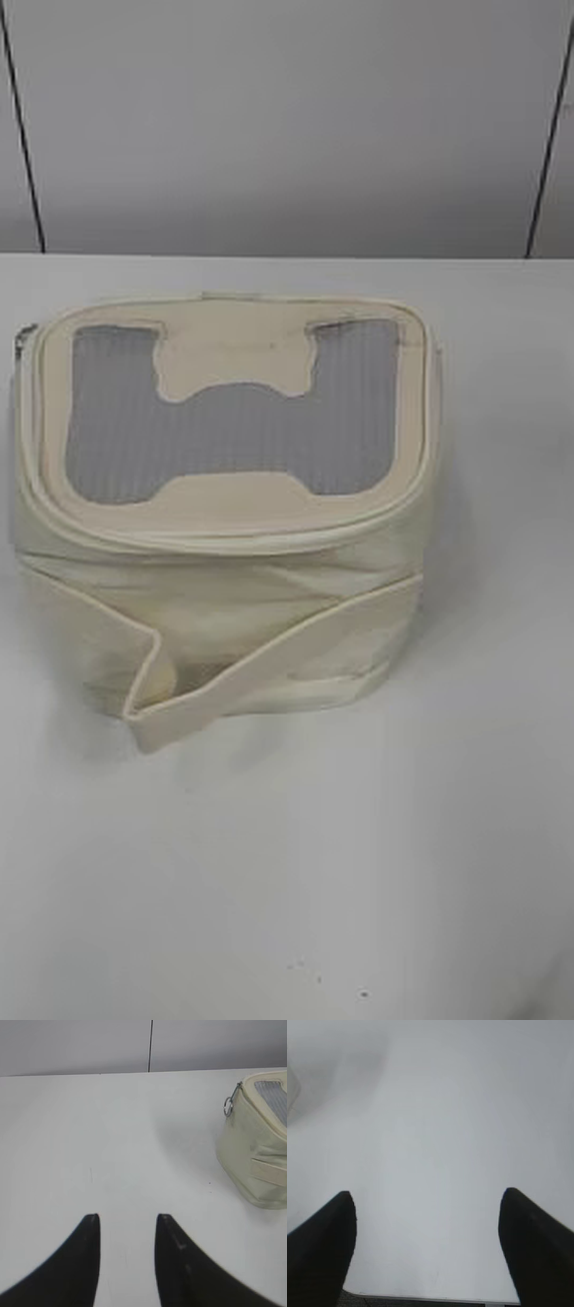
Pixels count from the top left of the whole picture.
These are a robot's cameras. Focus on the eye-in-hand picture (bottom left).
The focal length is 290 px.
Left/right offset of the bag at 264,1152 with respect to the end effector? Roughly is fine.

Right 18 centimetres.

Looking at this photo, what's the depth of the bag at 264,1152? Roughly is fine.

Approx. 39 centimetres.

